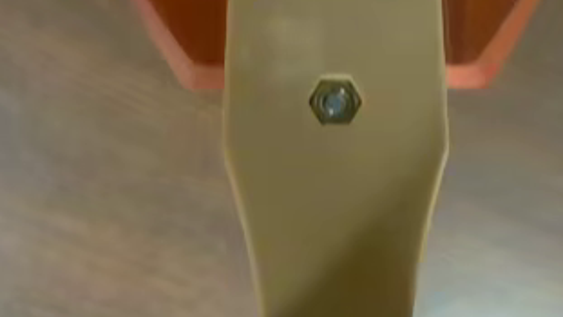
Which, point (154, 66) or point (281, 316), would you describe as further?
point (154, 66)

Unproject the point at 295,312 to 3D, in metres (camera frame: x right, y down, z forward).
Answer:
(0.002, 0.021, 0.079)

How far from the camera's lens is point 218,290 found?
0.584 ft

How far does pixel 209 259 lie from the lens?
17.5 cm

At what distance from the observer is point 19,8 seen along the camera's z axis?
15.3 cm

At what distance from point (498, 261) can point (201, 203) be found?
93 millimetres

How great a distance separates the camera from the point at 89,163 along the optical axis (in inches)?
6.51

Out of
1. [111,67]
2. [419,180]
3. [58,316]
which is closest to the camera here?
[419,180]

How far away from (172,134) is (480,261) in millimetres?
100

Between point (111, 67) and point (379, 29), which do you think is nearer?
point (379, 29)

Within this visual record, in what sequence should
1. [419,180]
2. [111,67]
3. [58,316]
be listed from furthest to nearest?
[58,316] > [111,67] > [419,180]

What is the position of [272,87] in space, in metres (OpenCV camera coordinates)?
(-0.001, -0.009, 0.079)

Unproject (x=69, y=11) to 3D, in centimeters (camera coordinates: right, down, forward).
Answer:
(-5.3, -3.7, 15.3)

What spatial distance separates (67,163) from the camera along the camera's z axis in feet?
0.542

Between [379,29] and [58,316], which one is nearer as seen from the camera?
[379,29]

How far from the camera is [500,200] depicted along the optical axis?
0.173m

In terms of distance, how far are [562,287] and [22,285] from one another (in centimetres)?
16.5

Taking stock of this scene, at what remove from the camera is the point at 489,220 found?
175 mm

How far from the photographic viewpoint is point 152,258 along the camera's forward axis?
174mm

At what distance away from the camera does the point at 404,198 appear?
0.257ft

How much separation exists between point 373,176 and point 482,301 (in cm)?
12.5
